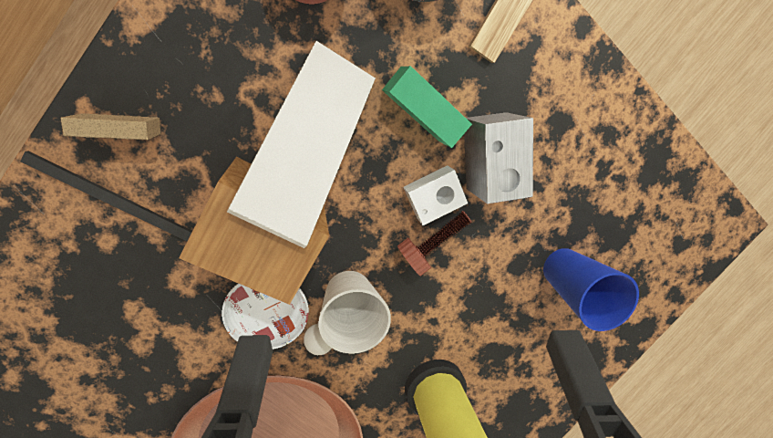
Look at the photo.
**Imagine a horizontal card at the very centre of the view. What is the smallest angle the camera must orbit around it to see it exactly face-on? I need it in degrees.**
21

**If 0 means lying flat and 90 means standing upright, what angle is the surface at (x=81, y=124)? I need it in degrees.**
1

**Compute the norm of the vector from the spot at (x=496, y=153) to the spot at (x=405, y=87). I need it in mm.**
124

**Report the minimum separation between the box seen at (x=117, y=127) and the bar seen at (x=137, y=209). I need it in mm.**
48

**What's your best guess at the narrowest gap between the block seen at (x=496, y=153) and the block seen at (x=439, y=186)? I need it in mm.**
12

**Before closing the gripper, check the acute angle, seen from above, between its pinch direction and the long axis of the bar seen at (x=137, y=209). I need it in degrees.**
33

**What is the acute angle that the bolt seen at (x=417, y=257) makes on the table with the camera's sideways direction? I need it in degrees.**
36

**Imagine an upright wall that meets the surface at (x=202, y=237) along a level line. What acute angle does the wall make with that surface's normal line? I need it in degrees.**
0

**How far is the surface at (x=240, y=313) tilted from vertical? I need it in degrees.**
89

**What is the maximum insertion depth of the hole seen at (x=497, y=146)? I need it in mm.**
7

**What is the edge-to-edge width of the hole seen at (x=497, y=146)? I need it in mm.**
13

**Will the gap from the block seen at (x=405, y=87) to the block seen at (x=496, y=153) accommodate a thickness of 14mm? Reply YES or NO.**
NO

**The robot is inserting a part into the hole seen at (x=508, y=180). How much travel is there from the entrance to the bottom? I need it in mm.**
6

